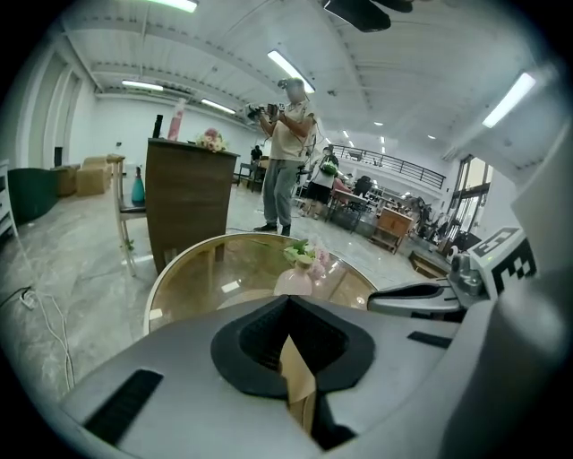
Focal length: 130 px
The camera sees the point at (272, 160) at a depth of 1.292 m.
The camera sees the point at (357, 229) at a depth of 2.916 m.
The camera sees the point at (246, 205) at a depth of 2.517 m.
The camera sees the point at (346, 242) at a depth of 2.116 m.
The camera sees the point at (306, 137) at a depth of 1.120 m.
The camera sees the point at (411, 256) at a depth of 2.185 m.
